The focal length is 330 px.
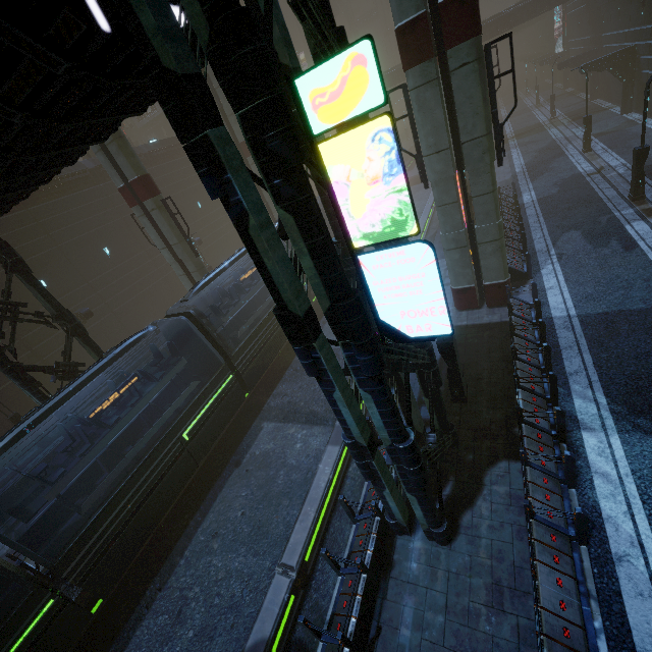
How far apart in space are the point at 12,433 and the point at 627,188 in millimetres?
28401

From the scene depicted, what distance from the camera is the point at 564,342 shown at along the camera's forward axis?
10867mm

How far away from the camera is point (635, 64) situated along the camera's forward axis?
2661 centimetres

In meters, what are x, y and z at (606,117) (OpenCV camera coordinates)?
(25.72, -19.09, 29.88)

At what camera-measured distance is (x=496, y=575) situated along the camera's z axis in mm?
6707

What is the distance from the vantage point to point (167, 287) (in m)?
31.9

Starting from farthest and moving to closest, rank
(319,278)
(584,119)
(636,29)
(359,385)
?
(636,29) > (584,119) > (359,385) > (319,278)

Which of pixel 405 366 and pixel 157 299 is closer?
pixel 405 366

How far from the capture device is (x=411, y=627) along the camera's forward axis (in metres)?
6.55

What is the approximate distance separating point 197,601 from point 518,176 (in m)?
32.1

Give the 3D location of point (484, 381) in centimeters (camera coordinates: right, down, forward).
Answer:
(526, 184, 1082)

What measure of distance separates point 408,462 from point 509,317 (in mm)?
8323

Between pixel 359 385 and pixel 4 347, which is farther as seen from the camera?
pixel 4 347

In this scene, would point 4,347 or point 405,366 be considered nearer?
point 405,366

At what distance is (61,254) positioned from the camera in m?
24.5

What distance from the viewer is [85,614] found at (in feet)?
30.2

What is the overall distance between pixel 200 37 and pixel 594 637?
394 inches

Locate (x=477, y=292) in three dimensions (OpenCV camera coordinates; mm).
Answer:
(6519, -1427, 14047)

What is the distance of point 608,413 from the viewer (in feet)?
27.8

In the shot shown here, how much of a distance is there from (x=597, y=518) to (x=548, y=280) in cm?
994

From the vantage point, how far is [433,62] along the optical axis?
32.0 feet

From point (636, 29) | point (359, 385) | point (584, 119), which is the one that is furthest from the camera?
point (636, 29)

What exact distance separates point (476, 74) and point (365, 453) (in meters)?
11.0
